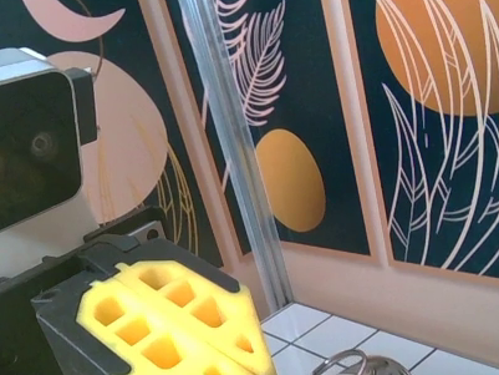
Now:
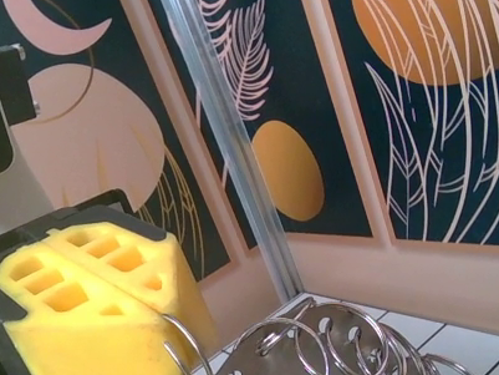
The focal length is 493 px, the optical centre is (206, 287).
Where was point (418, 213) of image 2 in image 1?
[419, 238]
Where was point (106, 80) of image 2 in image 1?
[114, 71]
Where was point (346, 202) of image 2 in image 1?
[347, 218]
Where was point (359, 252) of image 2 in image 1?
[354, 268]
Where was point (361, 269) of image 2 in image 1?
[355, 286]
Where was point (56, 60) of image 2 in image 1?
[65, 47]
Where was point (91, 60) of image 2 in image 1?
[101, 50]
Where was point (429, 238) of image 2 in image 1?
[428, 263]
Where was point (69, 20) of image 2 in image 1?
[81, 7]
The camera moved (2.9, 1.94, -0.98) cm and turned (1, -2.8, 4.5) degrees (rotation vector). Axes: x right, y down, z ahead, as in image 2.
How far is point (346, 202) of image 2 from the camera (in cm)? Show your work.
Same point in image 1: (347, 218)
Lens distortion: small
With the camera's turn undone = (347, 218) rotated by (-1, 2.8, -4.5) degrees = (367, 214)
Shift in x = 367 - 346 = 21 px
Pixels from centre = 367 - 206 = 161 px
Depth = (focal length * move right - pixels from centre * move ahead) / shift = (493 * 2.9 - 161 * (-0.98)) / 21 = (1429.7 - (-157.78)) / 21 = 1587.48 / 21 = 75.6 cm
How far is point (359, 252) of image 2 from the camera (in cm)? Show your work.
Same point in image 1: (354, 268)
Lens distortion: small
With the camera's turn undone = (354, 268) rotated by (-1, 2.8, -4.5) degrees = (379, 264)
Shift in x = 379 - 359 = 20 px
Pixels from centre = 379 - 206 = 173 px
Depth = (focal length * move right - pixels from centre * move ahead) / shift = (493 * 2.9 - 173 * (-0.98)) / 20 = (1429.7 - (-169.54)) / 20 = 1599.24 / 20 = 80.0 cm
